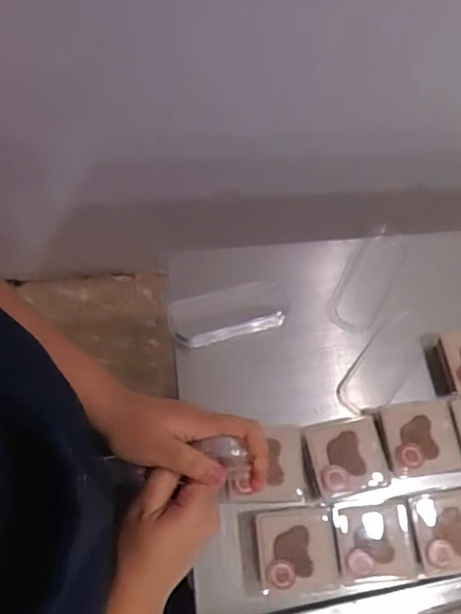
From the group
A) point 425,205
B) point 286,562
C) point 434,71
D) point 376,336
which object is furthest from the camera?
point 425,205

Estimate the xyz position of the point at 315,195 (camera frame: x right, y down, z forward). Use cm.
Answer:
(19.5, -25.5, 121.3)

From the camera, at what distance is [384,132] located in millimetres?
1137

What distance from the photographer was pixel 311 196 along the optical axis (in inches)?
47.73

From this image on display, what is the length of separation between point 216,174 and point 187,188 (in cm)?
7.4

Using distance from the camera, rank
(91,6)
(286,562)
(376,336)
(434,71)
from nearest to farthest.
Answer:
1. (286,562)
2. (376,336)
3. (91,6)
4. (434,71)

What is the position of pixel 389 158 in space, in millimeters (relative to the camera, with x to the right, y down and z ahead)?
(353, -331, 1181)

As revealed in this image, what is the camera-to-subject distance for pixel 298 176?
1.154 meters

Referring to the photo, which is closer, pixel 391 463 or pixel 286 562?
pixel 286 562

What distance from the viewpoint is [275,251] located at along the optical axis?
2.354 feet

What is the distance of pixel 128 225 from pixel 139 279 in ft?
0.612

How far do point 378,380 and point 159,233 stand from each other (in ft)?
2.392

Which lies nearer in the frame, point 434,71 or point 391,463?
point 391,463

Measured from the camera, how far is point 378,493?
60.5 centimetres

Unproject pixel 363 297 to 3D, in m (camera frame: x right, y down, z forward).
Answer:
(0.179, -0.012, 0.716)

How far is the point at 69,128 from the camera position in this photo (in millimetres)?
1042

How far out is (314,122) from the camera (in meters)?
1.066

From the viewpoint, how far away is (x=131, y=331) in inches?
53.85

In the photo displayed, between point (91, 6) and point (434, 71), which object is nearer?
point (91, 6)

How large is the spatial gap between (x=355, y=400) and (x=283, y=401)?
3.65 inches

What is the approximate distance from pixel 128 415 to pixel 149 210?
876 millimetres

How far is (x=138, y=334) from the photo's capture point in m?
1.366

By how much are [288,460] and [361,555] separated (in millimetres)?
125
